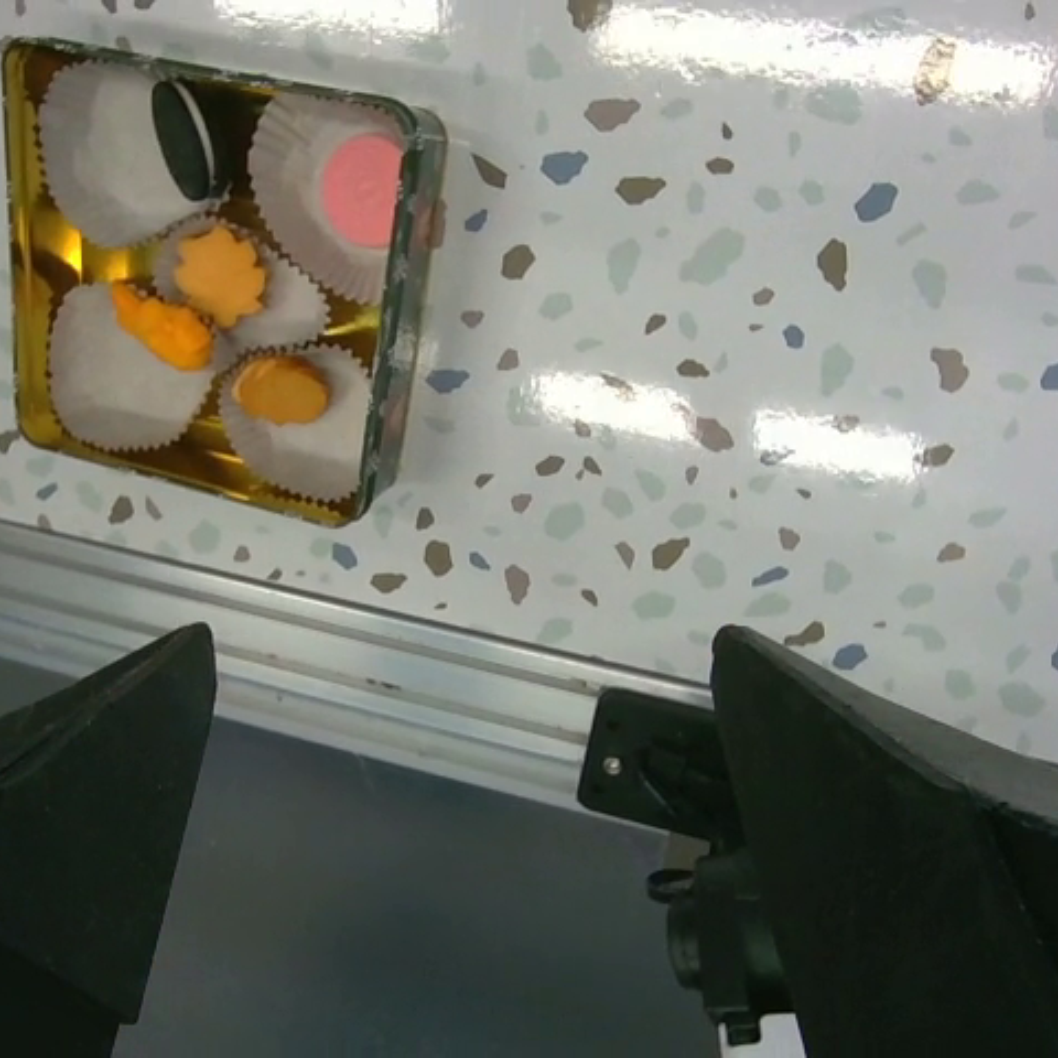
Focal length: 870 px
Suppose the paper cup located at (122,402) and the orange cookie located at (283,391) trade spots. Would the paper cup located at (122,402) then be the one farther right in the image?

yes

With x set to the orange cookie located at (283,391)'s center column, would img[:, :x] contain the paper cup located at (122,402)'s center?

yes

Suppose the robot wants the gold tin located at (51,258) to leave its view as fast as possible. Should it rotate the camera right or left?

right

